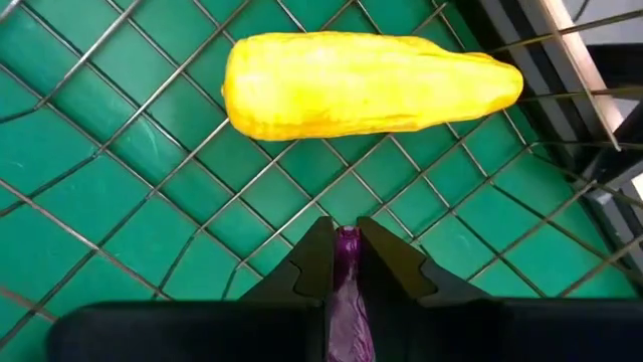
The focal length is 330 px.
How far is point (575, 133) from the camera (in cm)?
15.6
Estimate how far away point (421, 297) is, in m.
0.061
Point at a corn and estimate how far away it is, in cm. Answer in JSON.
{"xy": [329, 83], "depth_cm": 11.6}
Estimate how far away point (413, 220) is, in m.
0.180
